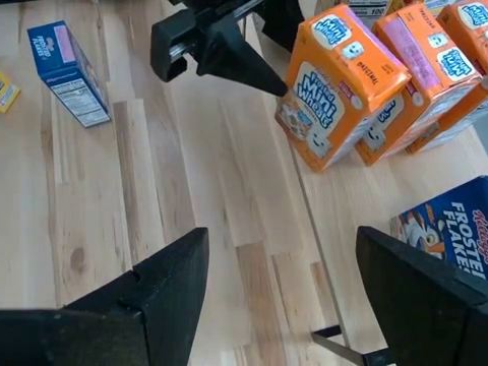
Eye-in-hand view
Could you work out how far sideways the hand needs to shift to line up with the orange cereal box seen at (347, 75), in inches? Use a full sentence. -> The left/right displacement of the orange cereal box seen at (347, 75) relative to the tool tip is 1.9 inches right.
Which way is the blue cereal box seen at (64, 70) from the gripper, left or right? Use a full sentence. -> Relative to the gripper, the blue cereal box seen at (64, 70) is on the left.
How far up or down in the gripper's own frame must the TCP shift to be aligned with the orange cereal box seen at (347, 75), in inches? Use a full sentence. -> The up/down move of the end effector in its own frame that lines it up with the orange cereal box seen at (347, 75) is 1.8 inches up.
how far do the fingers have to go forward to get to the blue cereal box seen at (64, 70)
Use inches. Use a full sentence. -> In the pointing direction, the distance still to close between the jaws and the blue cereal box seen at (64, 70) is 11.5 inches.
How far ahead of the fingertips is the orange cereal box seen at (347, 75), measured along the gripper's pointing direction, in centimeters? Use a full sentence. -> In the pointing direction, the distance still to close between the jaws and the orange cereal box seen at (347, 75) is 12.3 centimeters.
